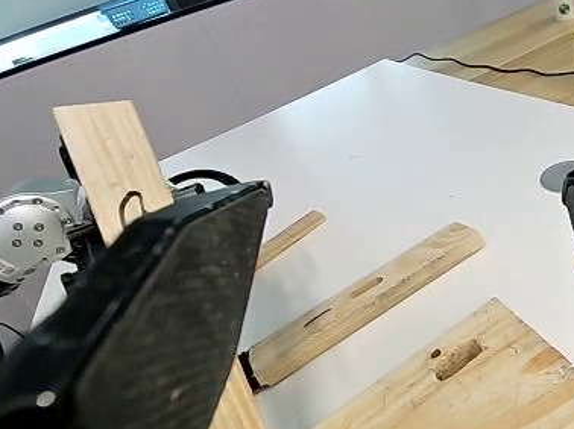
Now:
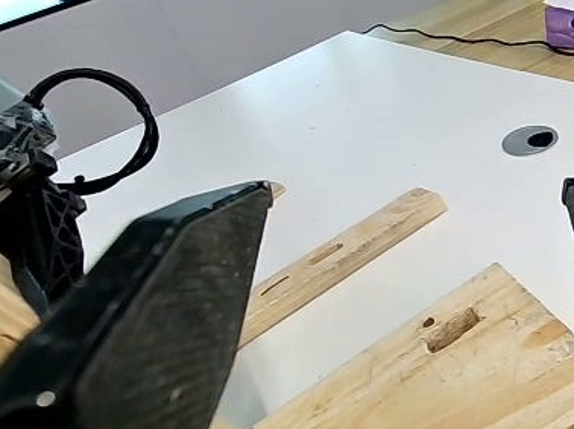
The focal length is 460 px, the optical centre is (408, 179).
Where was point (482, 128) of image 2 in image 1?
[518, 162]
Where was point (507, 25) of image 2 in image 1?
[544, 54]
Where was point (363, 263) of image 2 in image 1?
[402, 297]
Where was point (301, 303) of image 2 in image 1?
[341, 336]
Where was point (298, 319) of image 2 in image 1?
[338, 351]
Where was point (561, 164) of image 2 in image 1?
out of view
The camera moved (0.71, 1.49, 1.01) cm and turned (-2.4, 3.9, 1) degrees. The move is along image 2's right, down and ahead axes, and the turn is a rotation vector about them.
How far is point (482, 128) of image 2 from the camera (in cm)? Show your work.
Match in image 1: (518, 162)
Lens distortion: small
Corrected for the turn = (518, 162) rotated by (2.4, -3.9, -1) degrees = (485, 141)
Parallax in y = 141 - 128 = 13 px
Pixels from centre = 141 - 179 = -38 px
Depth = (focal length × move down - pixels from centre × move ahead) / parallax = (460 × 1.49 - (-38) × 1.01) / 13 = (685.4 - (-38.38)) / 13 = 723.78 / 13 = 55.7 cm
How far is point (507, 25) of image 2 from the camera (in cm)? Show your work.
Match in image 1: (544, 54)
Lens distortion: small
Corrected for the turn = (544, 54) rotated by (2.4, -3.9, -1) degrees = (510, 33)
Parallax in y = 33 - 25 = 8 px, too small to triangulate
Depth by eye ≈ 89.0 cm
